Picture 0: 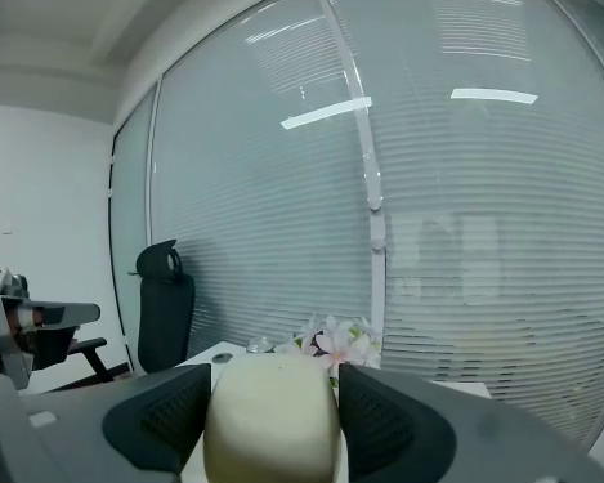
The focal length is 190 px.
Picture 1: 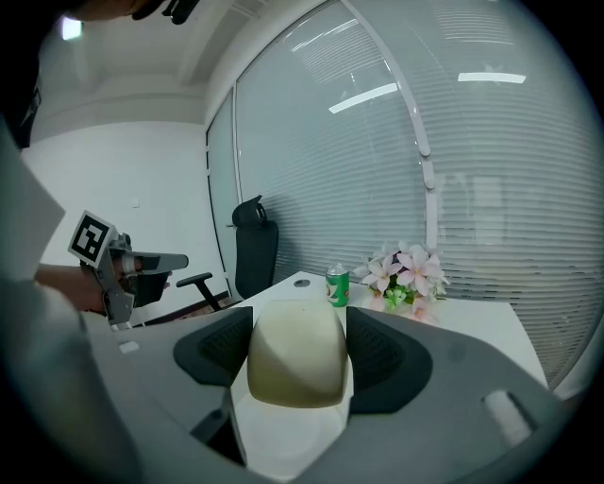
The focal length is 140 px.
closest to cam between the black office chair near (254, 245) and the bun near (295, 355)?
The bun.
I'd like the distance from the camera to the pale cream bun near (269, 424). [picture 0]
Approximately 5.2 centimeters.
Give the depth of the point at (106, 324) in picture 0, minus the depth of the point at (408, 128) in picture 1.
83.0 centimeters.
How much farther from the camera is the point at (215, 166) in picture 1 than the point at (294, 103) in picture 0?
75.7 centimeters.
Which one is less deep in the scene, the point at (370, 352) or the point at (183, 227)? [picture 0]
The point at (370, 352).
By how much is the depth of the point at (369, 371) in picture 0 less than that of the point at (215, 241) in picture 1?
167.6 centimeters.
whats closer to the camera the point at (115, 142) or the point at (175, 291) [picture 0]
The point at (175, 291).
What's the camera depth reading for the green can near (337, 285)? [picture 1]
Approximately 36.1 centimeters.
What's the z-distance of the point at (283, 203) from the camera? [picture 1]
Approximately 75.4 centimeters.
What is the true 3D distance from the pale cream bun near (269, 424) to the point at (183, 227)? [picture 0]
Approximately 91.6 centimeters.
